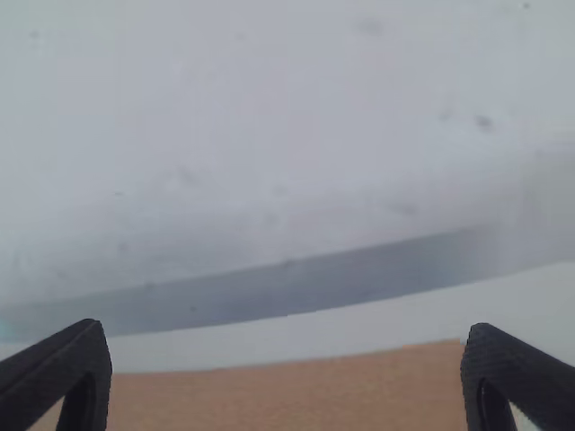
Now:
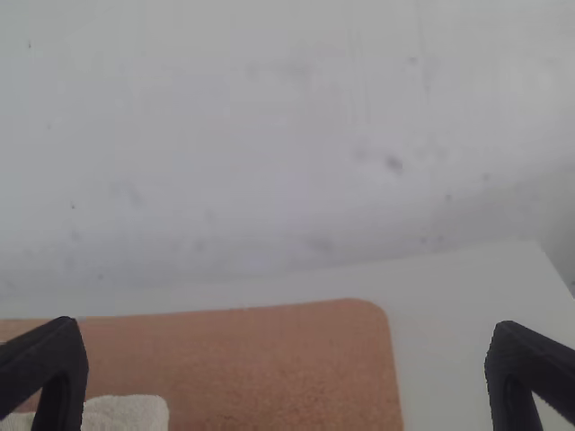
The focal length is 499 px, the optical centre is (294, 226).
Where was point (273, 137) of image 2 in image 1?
[344, 111]
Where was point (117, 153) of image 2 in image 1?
[165, 144]
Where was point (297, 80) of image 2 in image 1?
[365, 46]
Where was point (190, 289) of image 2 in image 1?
[277, 329]
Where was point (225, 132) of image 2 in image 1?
[287, 110]
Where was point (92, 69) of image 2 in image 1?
[118, 59]
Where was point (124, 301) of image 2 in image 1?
[204, 347]
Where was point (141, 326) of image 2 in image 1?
[231, 397]
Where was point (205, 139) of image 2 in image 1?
[265, 119]
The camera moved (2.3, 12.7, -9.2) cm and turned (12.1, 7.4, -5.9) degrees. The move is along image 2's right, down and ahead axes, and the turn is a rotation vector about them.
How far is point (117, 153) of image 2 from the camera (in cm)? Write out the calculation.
In image 1: (165, 144)
Lens distortion: too large to triangulate
Depth by eye ≈ 78.8 cm
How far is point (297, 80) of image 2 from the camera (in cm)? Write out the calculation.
In image 1: (365, 46)
Lens distortion: too large to triangulate
Depth by eye ≈ 71.7 cm
